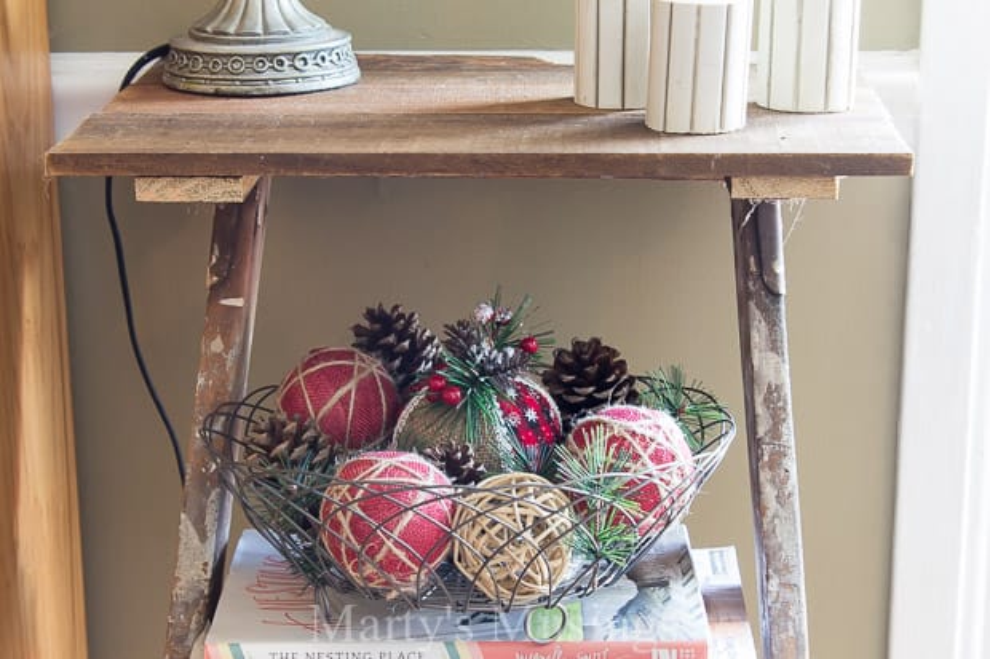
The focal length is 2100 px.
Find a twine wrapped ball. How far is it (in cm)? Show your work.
Position in the image: (388, 520)
Opposite edges: (384, 452), (392, 591)
Apparent size = √((392 - 384)² + (591 - 452)²) = 139 px
True size ≈ 6.7 cm
Distance = focal length · true size / apparent size = 2100 · 6.7 / 139 = 101.2 cm
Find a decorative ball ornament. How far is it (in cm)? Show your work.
Position in the image: (481, 428)
Opposite edges: (396, 422), (559, 423)
Apparent size = √((559 - 396)² + (423 - 422)²) = 163 px
True size ≈ 8.1 cm
Distance = focal length · true size / apparent size = 2100 · 8.1 / 163 = 104.4 cm
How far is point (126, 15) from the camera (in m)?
1.197
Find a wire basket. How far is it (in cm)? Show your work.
Position in the image: (479, 535)
Opposite edges: (245, 511), (676, 520)
Apparent size = √((676 - 245)² + (520 - 511)²) = 431 px
True size ≈ 20.9 cm
Distance = focal length · true size / apparent size = 2100 · 20.9 / 431 = 101.8 cm
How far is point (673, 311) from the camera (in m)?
1.240
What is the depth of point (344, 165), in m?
0.978
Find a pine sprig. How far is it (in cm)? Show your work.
Position in the image: (601, 498)
Opposite edges: (591, 430), (617, 564)
Apparent size = √((617 - 591)² + (564 - 430)²) = 136 px
True size ≈ 6.6 cm
Distance = focal length · true size / apparent size = 2100 · 6.6 / 136 = 101.9 cm
